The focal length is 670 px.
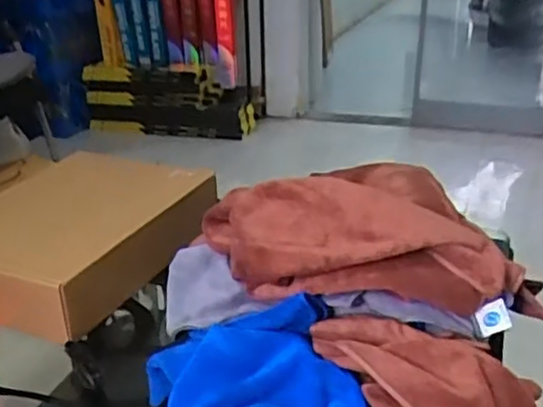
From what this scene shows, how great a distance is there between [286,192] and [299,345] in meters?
0.147

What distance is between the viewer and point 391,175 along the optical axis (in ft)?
2.529

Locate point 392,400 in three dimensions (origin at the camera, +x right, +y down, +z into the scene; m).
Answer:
(0.106, 0.174, 0.592)

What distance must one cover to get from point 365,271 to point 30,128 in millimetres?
2255

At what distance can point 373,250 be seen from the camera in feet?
1.988

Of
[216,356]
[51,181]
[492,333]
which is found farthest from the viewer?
[51,181]

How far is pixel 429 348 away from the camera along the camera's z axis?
597 mm

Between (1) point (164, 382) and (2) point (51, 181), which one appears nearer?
(1) point (164, 382)

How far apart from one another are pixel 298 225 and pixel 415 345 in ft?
0.491

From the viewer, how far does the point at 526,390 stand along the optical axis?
0.631 meters

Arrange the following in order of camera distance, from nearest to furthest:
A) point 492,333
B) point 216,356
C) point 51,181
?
point 216,356 → point 492,333 → point 51,181

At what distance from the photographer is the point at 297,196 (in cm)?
64.5

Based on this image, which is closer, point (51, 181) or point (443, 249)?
point (443, 249)

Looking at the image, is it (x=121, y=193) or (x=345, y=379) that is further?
(x=121, y=193)

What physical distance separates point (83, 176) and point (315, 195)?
1.785ft

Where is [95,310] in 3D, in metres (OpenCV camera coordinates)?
(-0.219, 0.134, 0.807)

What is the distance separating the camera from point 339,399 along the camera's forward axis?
0.603m

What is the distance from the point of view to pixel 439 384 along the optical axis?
57.0cm

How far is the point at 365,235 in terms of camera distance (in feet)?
2.041

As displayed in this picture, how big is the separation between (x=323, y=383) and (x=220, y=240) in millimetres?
206

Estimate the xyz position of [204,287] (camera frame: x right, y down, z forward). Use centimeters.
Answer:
(-7.4, 9.3, 72.8)

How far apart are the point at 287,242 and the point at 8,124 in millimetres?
1790

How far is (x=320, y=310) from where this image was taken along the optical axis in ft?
2.061
